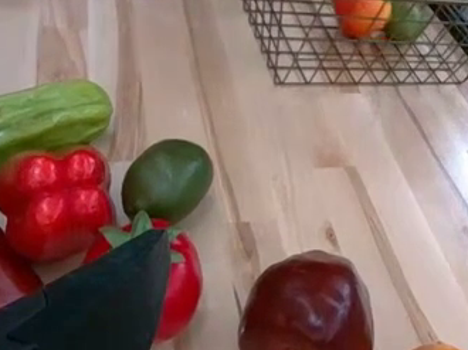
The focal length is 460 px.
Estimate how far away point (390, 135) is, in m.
0.452
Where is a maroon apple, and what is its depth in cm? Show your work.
Position in the image: (308, 323)
Edge pixels: (240, 322), (372, 322)
Apparent span = 372 − 240 = 132 px
Real span ≈ 7.3 cm
Depth = focal length × real span ÷ apparent span = 460 × 7.3 ÷ 132 = 25.4 cm
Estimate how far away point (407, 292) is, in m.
0.343
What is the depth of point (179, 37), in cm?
46.9
